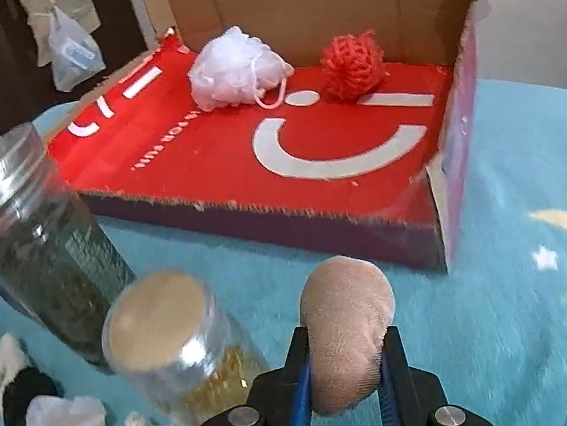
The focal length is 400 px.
### In the camera's frame, what displacement brings the cardboard box at <369, 177> to where the tan oval sponge at <347, 303> is? Give left/right, up/down and forward/back.
Options: left: 2 centimeters, down: 6 centimeters and back: 14 centimeters | left: 2 centimeters, up: 6 centimeters and back: 14 centimeters
left: 2 centimeters, down: 6 centimeters and back: 14 centimeters

### If the tan oval sponge were picked up and set down at the small jar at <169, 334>, which way would it have moved across the image: left or right?
Options: right | left
left

### Is the tan oval sponge too wide to fit in a gripper that opens to 4 centimeters?
Options: No | Yes
No

